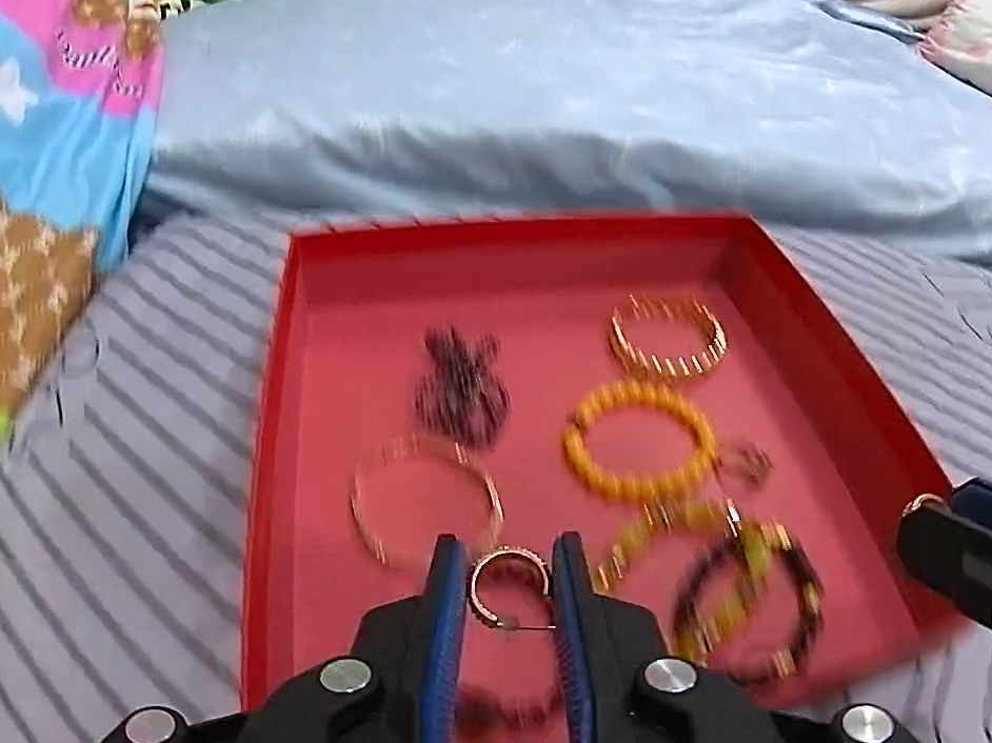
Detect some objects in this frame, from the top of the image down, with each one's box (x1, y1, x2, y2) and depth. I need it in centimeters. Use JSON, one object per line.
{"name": "gold bracelet", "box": [610, 296, 727, 381], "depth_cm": 30.1}
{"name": "gold bracelet", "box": [562, 380, 718, 504], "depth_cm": 25.4}
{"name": "gold bracelet", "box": [350, 434, 503, 574], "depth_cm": 26.5}
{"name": "gold bracelet", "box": [592, 500, 742, 595], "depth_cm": 24.0}
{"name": "dark bead bracelet", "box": [455, 687, 562, 739], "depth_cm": 18.6}

